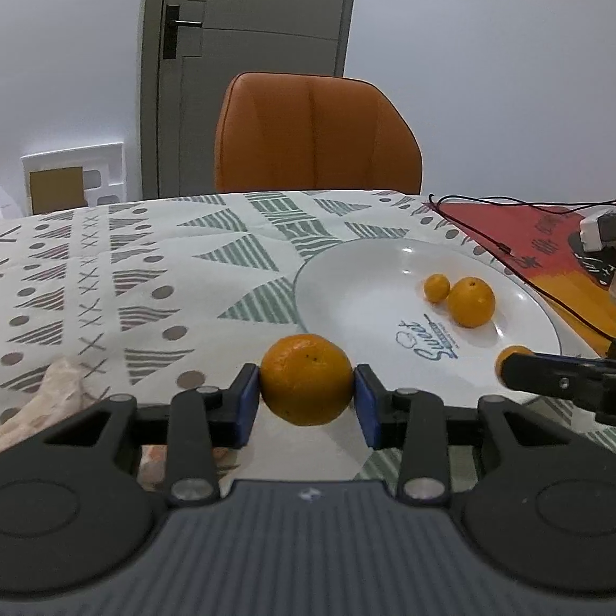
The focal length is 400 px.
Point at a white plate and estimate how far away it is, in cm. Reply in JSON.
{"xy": [359, 292], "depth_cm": 32.6}
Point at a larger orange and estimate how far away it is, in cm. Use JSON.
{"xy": [305, 374], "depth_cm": 13.8}
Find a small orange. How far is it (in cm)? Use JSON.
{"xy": [471, 302], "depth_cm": 29.9}
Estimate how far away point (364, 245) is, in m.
0.344
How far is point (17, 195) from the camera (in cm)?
131.6
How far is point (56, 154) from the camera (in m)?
1.298
